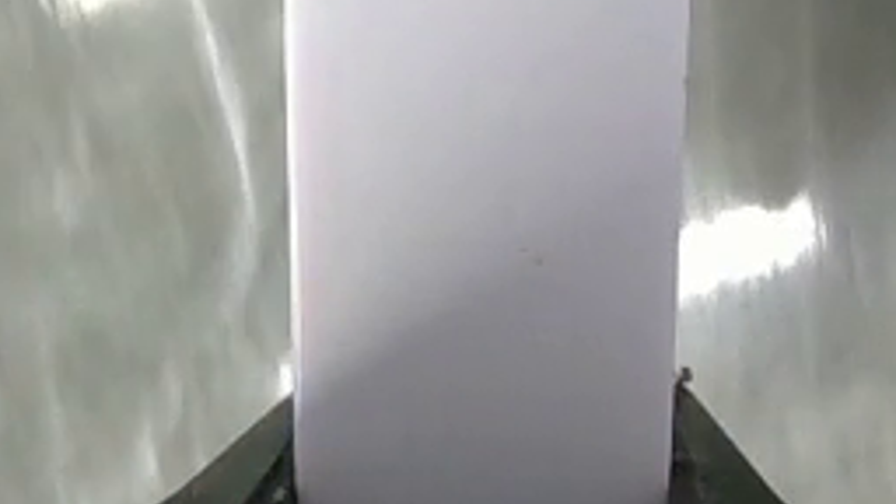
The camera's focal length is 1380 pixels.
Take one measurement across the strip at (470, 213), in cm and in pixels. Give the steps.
Physical span ~ 3.1 cm
Endpoints: (295, 213), (677, 213)
Apparent span = 677 - 295 = 382 px
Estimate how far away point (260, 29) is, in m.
0.232
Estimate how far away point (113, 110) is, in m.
0.247
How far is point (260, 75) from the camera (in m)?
0.236
